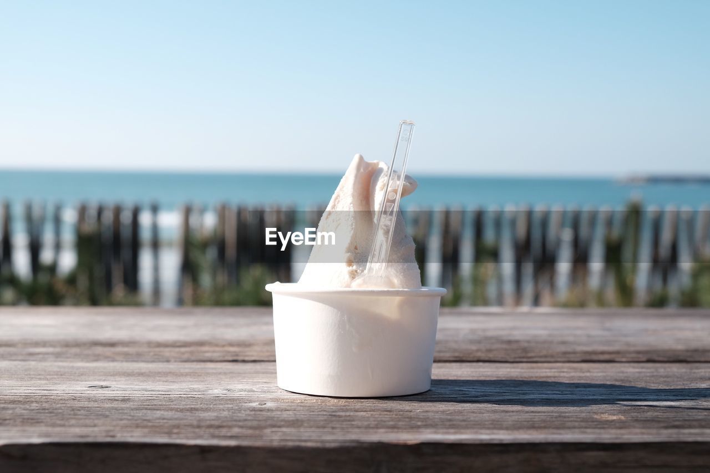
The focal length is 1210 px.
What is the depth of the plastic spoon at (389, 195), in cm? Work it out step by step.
Edges: (414, 123), (366, 287)
Real size across the view ~ 8.3 cm
Apparent size = sqrt((414 - 366)**2 + (287 - 123)**2) = 171 px
Depth = focal length * real size / apparent size = 1210 * 8.3 / 171 = 58.7 cm
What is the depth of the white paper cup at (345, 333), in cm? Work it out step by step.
Edges: (273, 339), (435, 344)
Real size across the view ~ 7.8 cm
Apparent size = sqrt((435 - 273)**2 + (344 - 339)**2) = 162 px
Depth = focal length * real size / apparent size = 1210 * 7.8 / 162 = 58.3 cm
